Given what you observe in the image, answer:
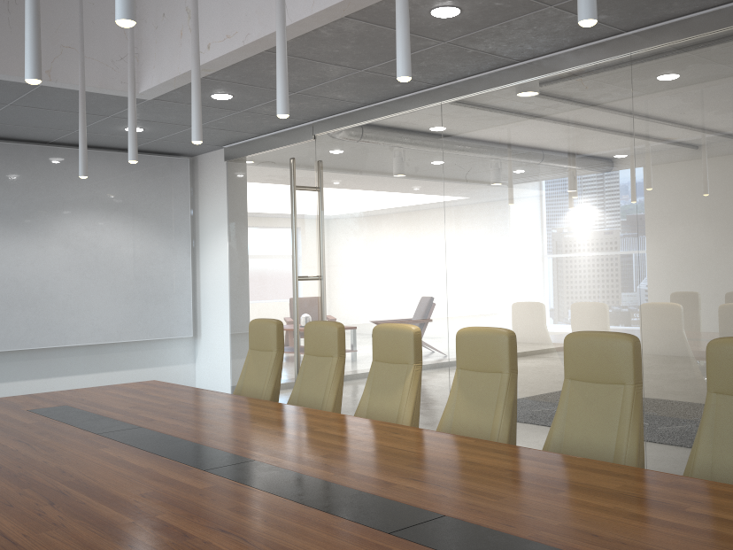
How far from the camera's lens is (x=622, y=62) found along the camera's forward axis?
19.2ft

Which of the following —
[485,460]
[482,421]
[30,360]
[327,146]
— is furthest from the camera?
[30,360]

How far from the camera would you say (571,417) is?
13.5 feet

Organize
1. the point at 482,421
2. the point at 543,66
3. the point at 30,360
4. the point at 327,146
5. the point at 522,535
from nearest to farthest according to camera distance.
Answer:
1. the point at 522,535
2. the point at 482,421
3. the point at 543,66
4. the point at 327,146
5. the point at 30,360

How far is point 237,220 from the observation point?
401 inches

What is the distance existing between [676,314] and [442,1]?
274 centimetres

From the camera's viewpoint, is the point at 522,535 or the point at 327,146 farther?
the point at 327,146

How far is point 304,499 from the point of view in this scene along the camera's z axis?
9.77 ft

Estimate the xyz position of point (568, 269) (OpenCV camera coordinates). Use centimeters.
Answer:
(163, -4, 627)

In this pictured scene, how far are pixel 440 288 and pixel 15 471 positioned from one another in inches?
177

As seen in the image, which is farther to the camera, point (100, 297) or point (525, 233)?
point (100, 297)

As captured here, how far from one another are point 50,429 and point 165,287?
620 cm

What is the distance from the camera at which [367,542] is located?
247cm

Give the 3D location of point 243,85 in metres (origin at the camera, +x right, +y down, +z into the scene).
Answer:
(-1.12, -1.73, 7.15)

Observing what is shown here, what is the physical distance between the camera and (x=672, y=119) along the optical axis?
5.56 meters

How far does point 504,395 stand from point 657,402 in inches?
72.2

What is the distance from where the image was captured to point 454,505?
2829 mm

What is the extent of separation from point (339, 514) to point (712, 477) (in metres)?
1.77

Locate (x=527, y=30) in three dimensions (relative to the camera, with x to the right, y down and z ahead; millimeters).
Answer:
(1181, -1796, 5689)

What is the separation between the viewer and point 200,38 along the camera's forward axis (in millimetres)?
6407

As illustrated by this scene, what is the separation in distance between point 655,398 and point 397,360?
6.58 ft

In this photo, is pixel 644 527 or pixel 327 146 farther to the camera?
pixel 327 146

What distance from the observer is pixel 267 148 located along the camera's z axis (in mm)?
9575
